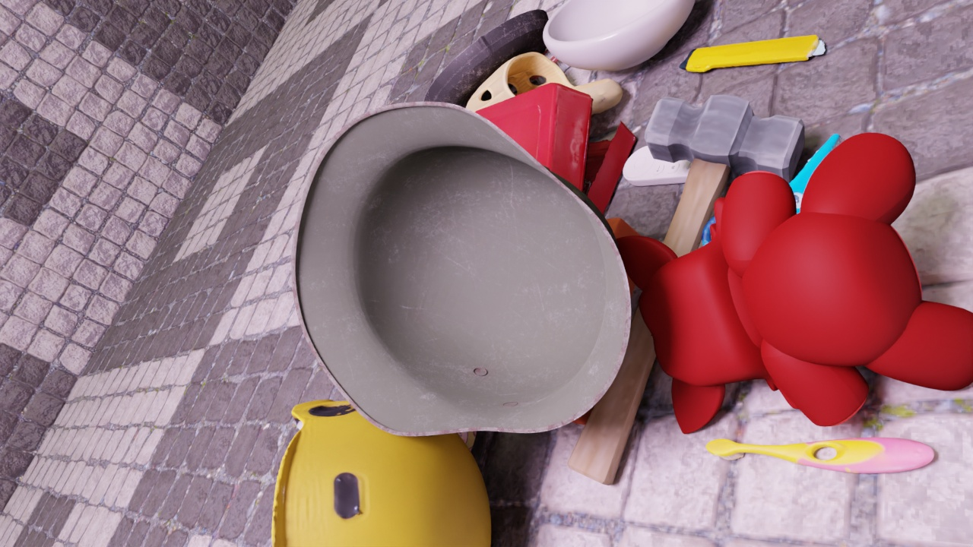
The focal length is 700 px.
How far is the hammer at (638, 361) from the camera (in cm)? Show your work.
Opposite edges: (707, 162), (589, 477)
Physical span parallel to the image plane ≈ 26.9 cm
Span in the image = √((707 − 589)² + (477 − 162)²) = 336 px
Depth = focal length × physical span ÷ span in the image = 700 × 26.9 ÷ 336 = 56.0 cm
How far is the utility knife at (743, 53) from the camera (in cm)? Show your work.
Opposite edges: (680, 64), (826, 48)
Physical span parallel to the image plane ≈ 14.0 cm
Span in the image = √((826 − 680)² + (64 − 48)²) = 147 px
Depth = focal length × physical span ÷ span in the image = 700 × 14.0 ÷ 147 = 66.7 cm
